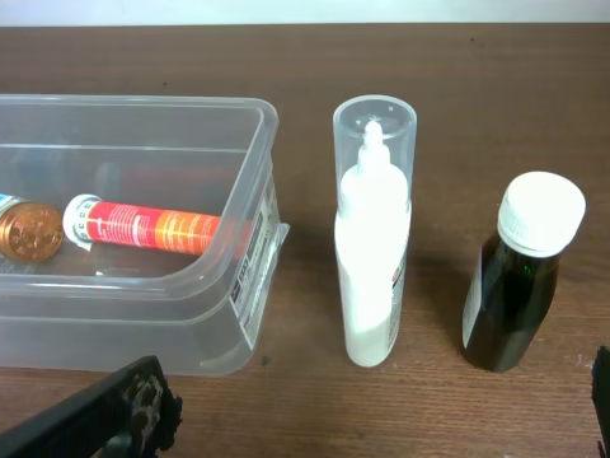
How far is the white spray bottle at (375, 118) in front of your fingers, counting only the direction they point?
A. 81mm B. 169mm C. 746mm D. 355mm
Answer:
A. 81mm
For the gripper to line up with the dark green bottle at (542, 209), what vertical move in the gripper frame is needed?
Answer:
13mm up
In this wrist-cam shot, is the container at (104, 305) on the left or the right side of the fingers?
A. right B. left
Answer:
B. left
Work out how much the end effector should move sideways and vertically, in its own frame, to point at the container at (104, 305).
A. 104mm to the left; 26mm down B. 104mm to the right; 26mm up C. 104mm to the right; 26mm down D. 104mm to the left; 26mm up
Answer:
A. 104mm to the left; 26mm down
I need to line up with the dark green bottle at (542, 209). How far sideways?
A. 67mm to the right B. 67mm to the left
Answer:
A. 67mm to the right
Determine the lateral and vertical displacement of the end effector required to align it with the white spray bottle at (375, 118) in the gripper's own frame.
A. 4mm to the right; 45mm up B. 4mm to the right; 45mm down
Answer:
A. 4mm to the right; 45mm up
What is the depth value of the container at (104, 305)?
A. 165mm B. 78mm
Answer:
A. 165mm
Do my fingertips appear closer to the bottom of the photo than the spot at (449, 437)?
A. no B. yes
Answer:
A. no
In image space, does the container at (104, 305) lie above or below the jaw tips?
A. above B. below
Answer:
A. above
